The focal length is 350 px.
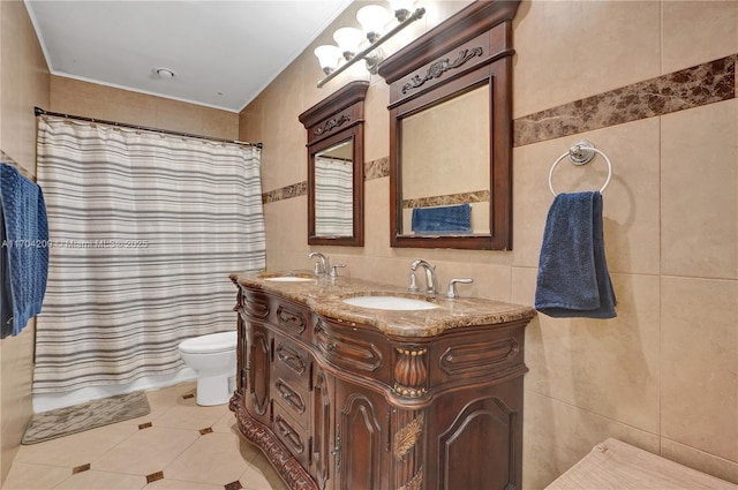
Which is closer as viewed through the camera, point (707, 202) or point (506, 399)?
point (707, 202)

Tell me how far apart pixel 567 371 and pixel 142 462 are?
2073 mm

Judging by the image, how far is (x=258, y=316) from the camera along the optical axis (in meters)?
1.78

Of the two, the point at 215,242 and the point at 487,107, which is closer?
the point at 487,107

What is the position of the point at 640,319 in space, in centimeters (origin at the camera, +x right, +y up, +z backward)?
(72, -20, -92)

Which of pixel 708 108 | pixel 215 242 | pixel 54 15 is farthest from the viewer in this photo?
pixel 215 242

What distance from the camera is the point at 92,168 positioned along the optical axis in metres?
2.44

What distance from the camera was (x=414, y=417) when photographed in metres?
0.91

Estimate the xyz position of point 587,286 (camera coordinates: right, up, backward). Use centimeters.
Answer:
(56, -11, -89)

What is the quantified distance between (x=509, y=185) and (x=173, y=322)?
2680mm

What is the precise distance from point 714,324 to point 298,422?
4.54 ft

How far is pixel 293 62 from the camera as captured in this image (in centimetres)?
257

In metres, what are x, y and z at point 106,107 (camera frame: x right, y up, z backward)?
(-2.22, 1.16, -2.95)

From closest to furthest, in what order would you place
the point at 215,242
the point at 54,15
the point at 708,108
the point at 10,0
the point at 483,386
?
the point at 708,108 < the point at 483,386 < the point at 10,0 < the point at 54,15 < the point at 215,242

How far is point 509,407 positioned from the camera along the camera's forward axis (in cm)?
113

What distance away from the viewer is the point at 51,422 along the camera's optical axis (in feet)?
7.19

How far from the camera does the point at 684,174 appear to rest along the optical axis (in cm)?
85

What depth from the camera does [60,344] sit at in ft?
7.63

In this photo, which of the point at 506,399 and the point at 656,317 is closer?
the point at 656,317

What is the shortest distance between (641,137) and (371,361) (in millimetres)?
950

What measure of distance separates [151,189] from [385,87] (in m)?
2.02

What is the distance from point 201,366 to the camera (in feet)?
7.66

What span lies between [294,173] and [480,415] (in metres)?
2.06
